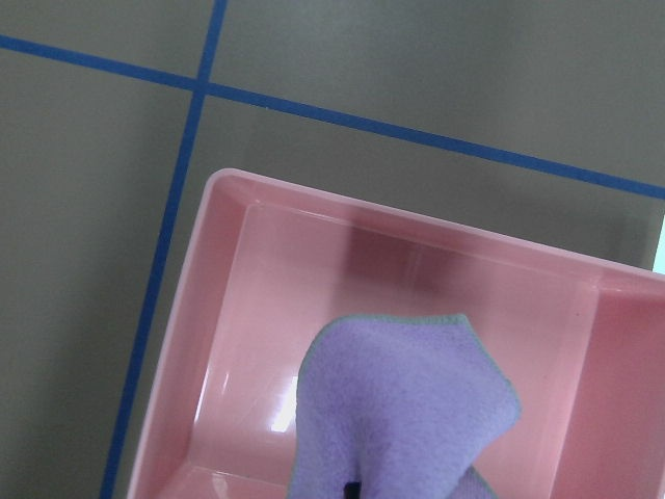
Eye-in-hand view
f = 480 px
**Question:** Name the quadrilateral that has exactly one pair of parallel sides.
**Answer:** A trapezoid (trapezium in British English)

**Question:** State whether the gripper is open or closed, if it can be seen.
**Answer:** The gripper's state can't be made out, because its jaws aren't clearly visible in this photo.

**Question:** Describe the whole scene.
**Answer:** A pink plastic container sits on a dark grey surface marked with blue lines. A piece of purple cloth with a greyish-green edge is in the container, reaching the bottom of the view. A small pale patch shows at the right edge of the photo.

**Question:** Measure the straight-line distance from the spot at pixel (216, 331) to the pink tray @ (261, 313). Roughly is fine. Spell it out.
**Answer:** four centimetres

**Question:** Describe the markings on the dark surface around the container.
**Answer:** Straight blue lines that cross

